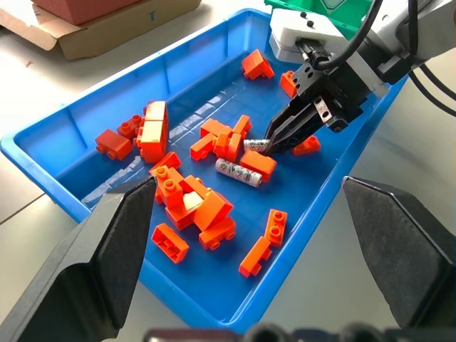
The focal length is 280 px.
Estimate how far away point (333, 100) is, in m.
0.221
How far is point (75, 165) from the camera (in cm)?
25.8
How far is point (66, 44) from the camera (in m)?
0.350
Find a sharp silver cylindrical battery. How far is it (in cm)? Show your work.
Location: (226, 167)
Edges: (216, 163), (261, 182)
Apparent span = sqrt((261 - 216)^2 + (182 - 163)^2) = 49 px
True span ≈ 4.4 cm
Depth = focal length * true span / apparent span = 280 * 4.4 / 49 = 25.1 cm
